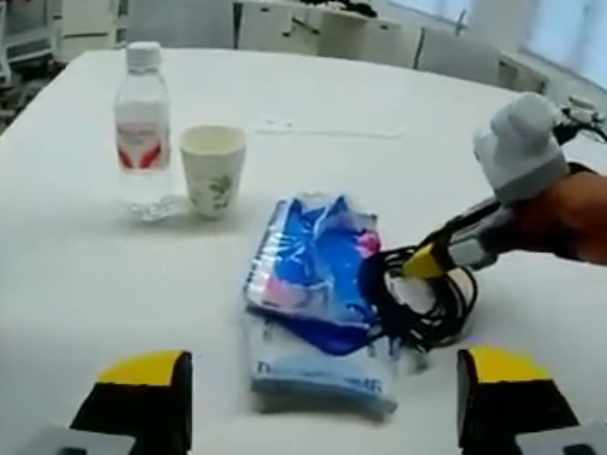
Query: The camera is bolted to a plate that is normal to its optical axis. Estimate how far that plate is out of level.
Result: Approximately 52 deg.
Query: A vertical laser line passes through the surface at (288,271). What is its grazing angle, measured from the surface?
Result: Approximately 82 deg.
